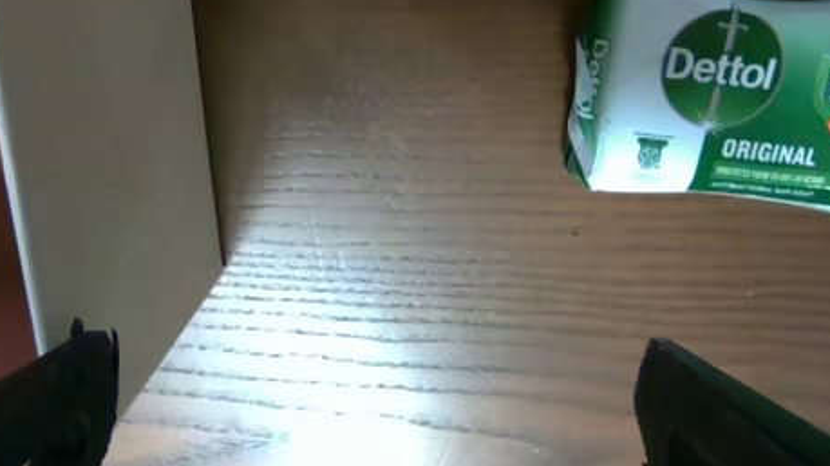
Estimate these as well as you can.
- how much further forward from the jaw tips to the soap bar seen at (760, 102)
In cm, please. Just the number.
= 6.2
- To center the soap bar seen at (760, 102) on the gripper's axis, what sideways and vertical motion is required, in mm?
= right by 92, then up by 28
